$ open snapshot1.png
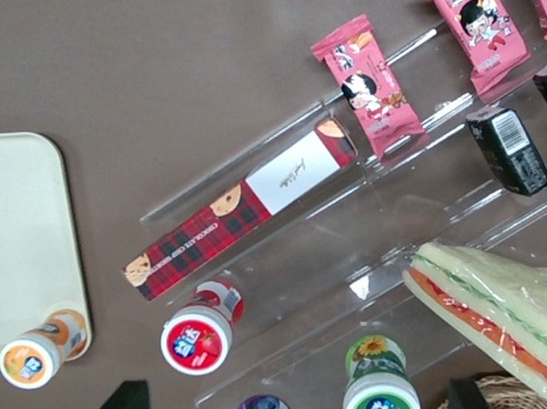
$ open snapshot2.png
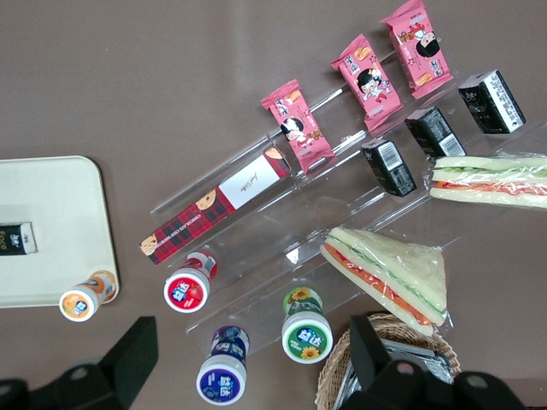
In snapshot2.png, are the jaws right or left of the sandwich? left
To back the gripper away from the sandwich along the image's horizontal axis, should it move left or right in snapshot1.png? left
